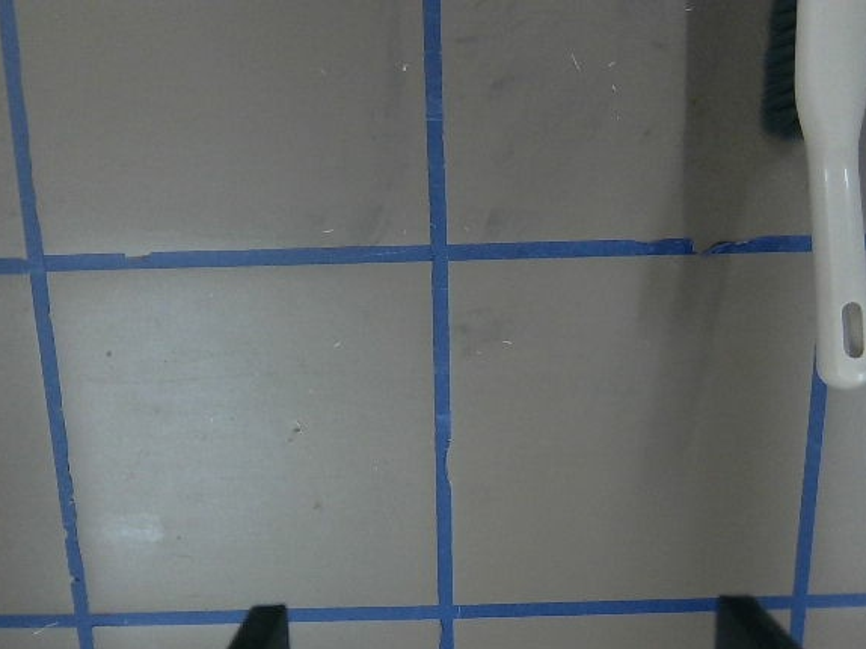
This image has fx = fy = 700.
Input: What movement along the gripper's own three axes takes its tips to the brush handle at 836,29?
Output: Right 7 inches, then up 8 inches, then forward 8 inches.
